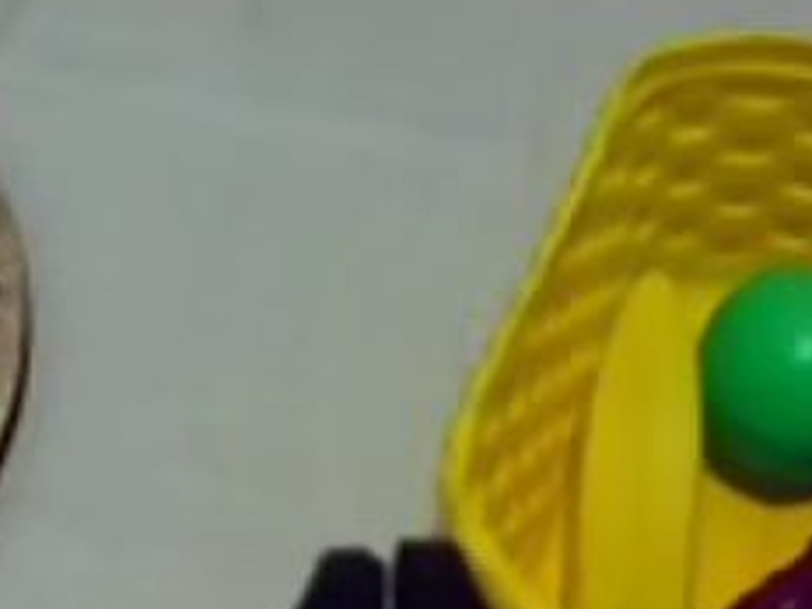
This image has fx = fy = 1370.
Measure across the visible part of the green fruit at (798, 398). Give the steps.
Actual size ~ 7.1 cm
Opposite edges: (798, 267), (798, 502)
Size in pixels = 502 - 267 = 235 px
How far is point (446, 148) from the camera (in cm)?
48.0
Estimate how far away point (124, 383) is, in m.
0.408
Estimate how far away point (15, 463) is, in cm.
38.7
